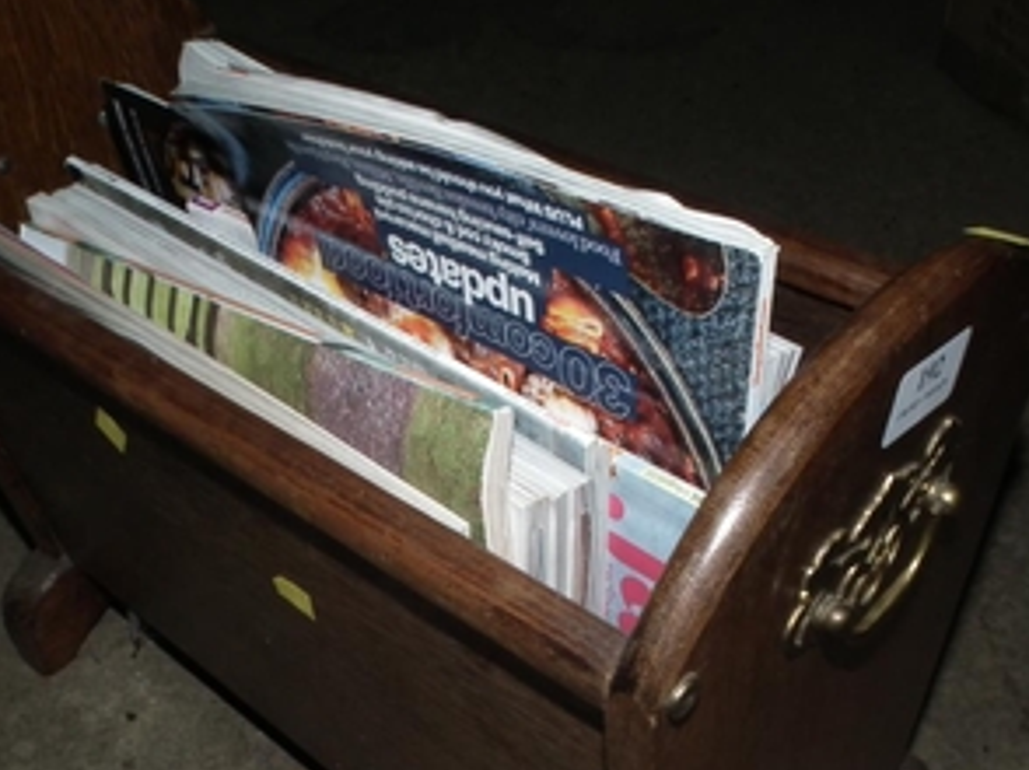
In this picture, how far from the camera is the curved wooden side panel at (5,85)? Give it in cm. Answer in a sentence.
The curved wooden side panel at (5,85) has a depth from the camera of 76.5 cm.
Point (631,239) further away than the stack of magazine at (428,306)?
No
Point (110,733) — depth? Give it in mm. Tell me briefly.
The distance between the lens and point (110,733) is 969 mm.
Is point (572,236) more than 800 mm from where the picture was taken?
No
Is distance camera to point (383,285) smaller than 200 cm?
Yes
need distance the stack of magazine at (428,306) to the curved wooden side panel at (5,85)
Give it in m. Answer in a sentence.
The stack of magazine at (428,306) and the curved wooden side panel at (5,85) are 0.232 m apart.
